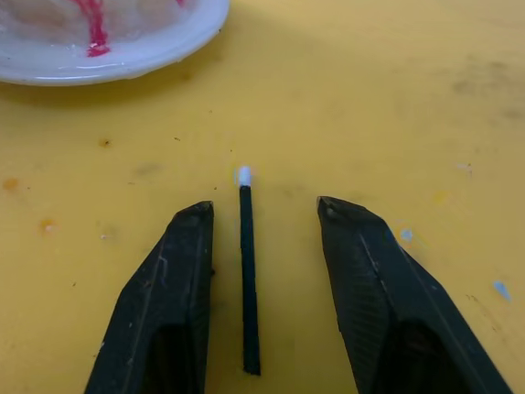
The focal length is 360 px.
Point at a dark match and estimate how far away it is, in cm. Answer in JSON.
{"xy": [247, 275], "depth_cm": 9.3}
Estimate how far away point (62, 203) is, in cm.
10.4
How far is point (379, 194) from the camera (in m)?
0.112
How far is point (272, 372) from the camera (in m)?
0.079
